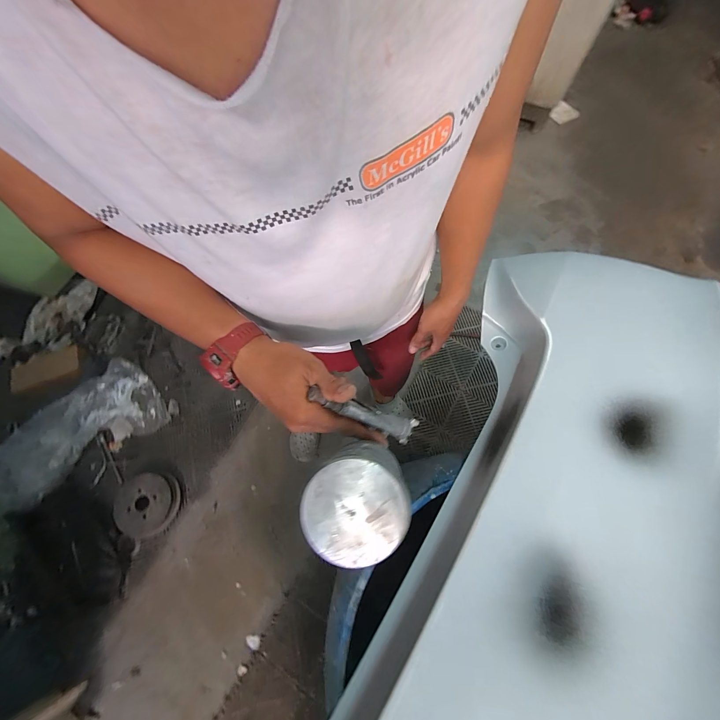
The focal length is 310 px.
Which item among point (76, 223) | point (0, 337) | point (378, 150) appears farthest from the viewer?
point (0, 337)

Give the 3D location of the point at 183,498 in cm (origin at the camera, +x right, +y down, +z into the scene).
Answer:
(-69.9, 54.6, 123.8)

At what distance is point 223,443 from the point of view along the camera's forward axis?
134.4 cm

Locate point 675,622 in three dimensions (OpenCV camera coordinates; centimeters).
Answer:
(29.4, 24.5, 29.3)

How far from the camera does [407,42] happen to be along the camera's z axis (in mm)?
163

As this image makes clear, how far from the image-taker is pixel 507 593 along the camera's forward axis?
32.6 centimetres

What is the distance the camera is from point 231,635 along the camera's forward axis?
3.611 ft

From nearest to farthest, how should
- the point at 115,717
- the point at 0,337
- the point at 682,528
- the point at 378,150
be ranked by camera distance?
1. the point at 378,150
2. the point at 682,528
3. the point at 115,717
4. the point at 0,337

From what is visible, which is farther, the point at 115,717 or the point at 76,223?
the point at 115,717

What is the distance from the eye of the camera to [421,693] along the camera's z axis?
1.003ft

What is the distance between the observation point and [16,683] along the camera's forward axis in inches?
41.12

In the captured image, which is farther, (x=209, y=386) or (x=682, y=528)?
(x=209, y=386)

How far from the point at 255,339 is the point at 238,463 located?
45.10 inches

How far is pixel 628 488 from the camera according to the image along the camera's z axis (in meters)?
0.353

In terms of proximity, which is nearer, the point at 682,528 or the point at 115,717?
the point at 682,528

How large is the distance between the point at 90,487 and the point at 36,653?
0.541 meters

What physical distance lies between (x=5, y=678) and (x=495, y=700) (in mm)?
1651

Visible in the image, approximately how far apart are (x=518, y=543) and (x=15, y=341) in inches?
85.91

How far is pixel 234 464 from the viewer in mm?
1310

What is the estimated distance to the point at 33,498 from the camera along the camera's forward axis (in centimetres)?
115.7

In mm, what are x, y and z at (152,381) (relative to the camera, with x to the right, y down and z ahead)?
(-940, 97, 1420)

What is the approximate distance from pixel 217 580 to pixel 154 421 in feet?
2.248

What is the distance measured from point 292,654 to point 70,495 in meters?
1.036
